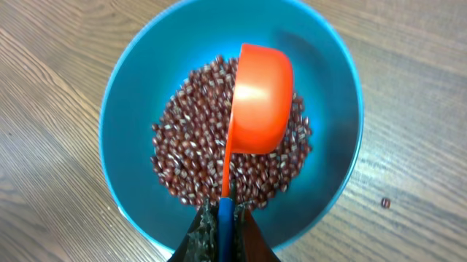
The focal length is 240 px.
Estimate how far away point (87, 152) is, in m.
0.297
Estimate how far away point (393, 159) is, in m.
0.198
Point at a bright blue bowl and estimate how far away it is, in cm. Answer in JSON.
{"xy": [201, 29], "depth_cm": 18.0}
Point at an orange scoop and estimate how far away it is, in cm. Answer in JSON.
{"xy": [263, 93], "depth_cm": 11.4}
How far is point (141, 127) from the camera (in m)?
0.195
